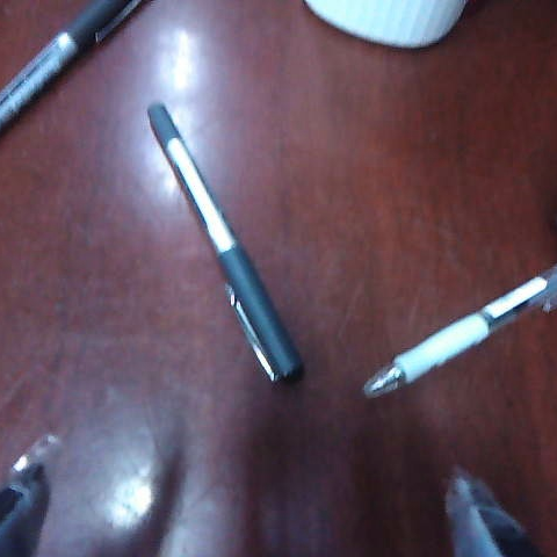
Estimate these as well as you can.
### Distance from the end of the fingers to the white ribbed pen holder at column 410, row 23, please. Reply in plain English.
Right now, the white ribbed pen holder at column 410, row 23 is 0.235 meters from the gripper tips.

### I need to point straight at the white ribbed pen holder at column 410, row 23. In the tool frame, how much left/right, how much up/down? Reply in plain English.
To line the gripper up with the white ribbed pen holder at column 410, row 23 in its own frame, it should move 0.060 meters right and 0.064 meters up.

